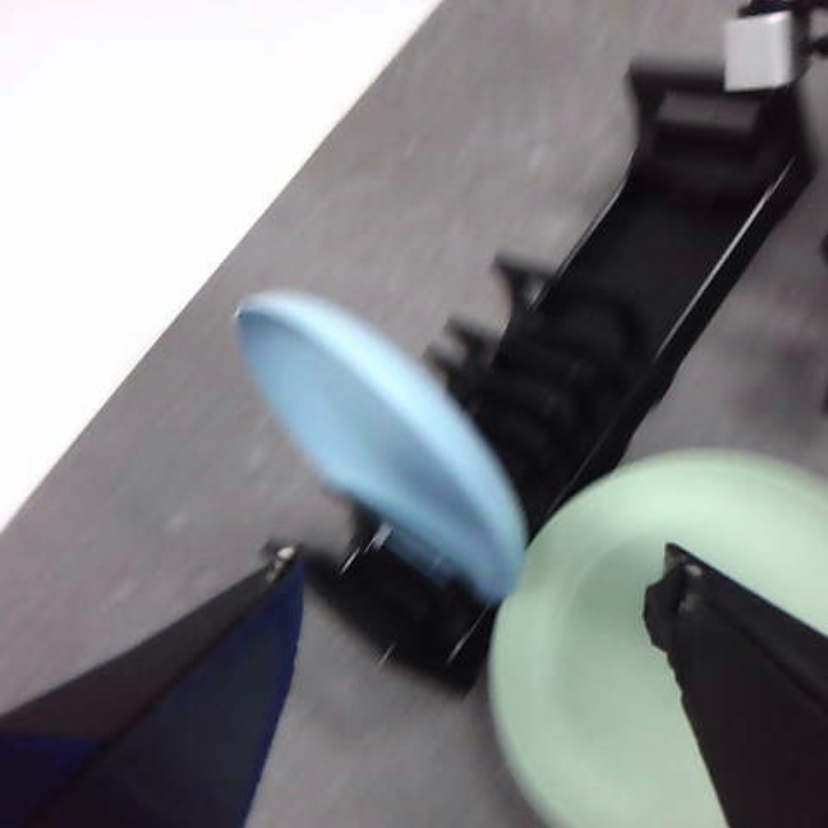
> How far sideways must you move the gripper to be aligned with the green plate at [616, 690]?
right 69 mm
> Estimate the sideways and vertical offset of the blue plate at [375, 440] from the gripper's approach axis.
left 64 mm; down 106 mm
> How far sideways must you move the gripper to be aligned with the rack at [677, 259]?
right 128 mm
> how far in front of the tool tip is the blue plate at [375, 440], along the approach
316 mm
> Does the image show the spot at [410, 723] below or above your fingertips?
below
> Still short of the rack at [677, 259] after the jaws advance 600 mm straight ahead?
nope
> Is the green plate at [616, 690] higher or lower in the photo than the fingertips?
lower
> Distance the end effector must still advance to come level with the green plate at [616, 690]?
214 mm
